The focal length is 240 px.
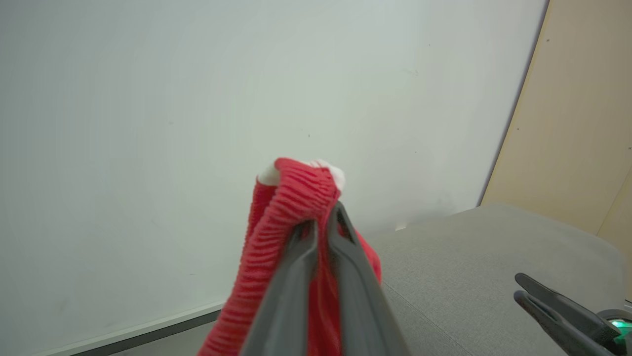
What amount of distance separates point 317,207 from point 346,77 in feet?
2.431

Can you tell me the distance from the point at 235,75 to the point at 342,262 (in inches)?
23.94

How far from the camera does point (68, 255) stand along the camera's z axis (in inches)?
19.40

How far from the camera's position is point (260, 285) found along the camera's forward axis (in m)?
0.088

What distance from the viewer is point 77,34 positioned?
1.295 ft

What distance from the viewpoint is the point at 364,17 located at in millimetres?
697

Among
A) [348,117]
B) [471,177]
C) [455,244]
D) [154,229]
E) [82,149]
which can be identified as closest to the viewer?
[82,149]

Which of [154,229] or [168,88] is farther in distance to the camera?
[154,229]

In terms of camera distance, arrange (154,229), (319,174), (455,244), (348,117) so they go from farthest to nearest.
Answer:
(348,117), (455,244), (154,229), (319,174)

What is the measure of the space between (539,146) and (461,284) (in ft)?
3.658

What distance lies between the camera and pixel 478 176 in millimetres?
1517

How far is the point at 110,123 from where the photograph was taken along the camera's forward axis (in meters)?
0.466

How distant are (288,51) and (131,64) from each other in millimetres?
352

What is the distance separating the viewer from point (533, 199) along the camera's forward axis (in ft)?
4.029

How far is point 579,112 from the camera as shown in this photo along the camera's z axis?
103.3 centimetres

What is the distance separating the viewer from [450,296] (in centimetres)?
50.4

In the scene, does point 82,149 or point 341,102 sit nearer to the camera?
point 82,149

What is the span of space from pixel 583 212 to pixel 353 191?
113.3 centimetres

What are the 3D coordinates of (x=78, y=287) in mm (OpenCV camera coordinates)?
(-552, 226, 521)

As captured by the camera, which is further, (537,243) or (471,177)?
(471,177)

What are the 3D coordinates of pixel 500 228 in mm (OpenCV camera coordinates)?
(617, 133, 789)

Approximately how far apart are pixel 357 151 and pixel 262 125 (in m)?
0.367

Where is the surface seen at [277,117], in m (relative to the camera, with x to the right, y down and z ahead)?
(-0.108, -0.198, 0.661)
